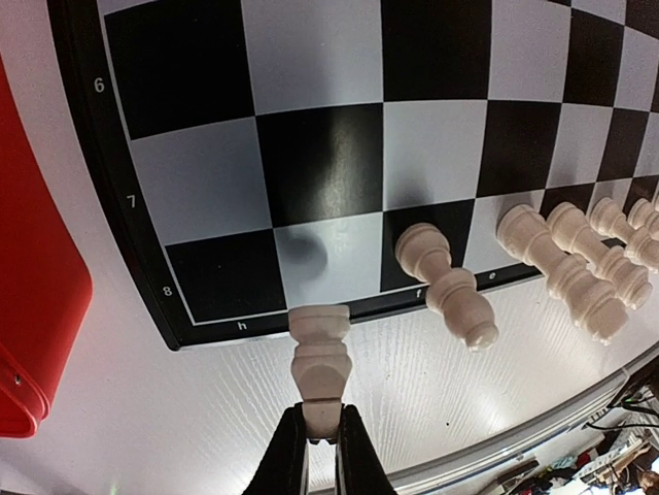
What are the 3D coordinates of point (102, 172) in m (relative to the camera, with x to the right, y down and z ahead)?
(-0.057, -0.018, 0.078)

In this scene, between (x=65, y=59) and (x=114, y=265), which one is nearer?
(x=65, y=59)

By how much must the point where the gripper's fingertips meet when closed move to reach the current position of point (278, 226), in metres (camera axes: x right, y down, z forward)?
(-0.011, -0.057, 0.003)

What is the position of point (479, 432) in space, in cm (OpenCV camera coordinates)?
(15.1, 18.0, 27.6)

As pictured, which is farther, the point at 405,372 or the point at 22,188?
the point at 405,372

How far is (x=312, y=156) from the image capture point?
0.285ft

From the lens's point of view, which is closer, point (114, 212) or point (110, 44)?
point (110, 44)

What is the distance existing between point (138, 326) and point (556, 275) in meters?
0.15

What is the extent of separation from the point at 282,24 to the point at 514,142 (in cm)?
7.5

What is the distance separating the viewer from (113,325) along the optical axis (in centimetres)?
12.6

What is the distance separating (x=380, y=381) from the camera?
7.08 inches

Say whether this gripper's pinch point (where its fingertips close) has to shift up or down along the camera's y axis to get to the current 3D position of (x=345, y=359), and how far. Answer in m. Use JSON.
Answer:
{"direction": "up", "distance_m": 0.022}

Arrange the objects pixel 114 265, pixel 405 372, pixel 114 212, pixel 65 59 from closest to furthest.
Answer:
pixel 65 59
pixel 114 212
pixel 114 265
pixel 405 372

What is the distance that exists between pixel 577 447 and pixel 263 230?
79.1 cm

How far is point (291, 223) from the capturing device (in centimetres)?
9.7

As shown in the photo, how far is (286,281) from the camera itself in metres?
0.11

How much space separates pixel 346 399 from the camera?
0.606ft

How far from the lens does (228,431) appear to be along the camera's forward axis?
0.19m

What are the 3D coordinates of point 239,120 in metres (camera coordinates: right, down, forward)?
(-0.019, -0.029, 0.078)

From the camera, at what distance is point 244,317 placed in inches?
4.45

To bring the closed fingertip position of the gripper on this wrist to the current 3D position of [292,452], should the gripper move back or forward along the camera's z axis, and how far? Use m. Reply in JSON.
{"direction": "back", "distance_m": 0.025}

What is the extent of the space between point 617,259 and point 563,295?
2.9 cm

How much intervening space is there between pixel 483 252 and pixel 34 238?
14.8 centimetres

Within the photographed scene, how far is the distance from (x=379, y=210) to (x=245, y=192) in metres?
0.04

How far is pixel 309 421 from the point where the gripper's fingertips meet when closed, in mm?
15

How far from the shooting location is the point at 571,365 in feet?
0.81

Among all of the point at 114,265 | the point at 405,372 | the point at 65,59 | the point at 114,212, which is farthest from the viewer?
the point at 405,372
